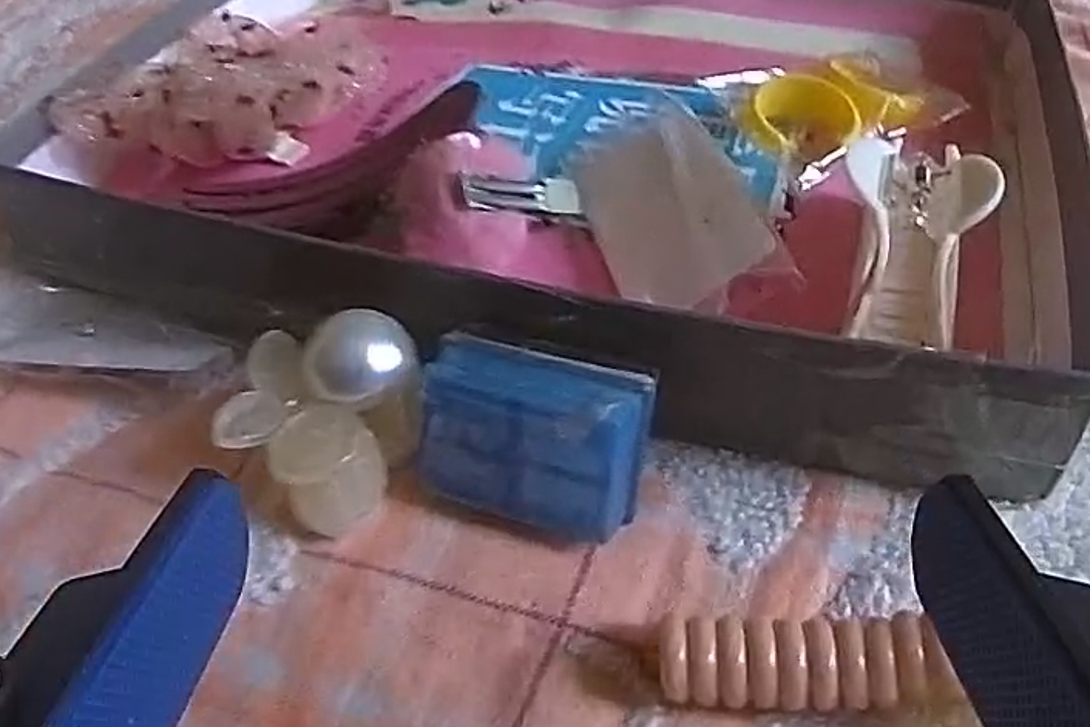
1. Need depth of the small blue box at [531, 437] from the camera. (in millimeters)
173 millimeters.
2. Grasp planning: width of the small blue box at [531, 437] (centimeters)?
4.3 centimeters.
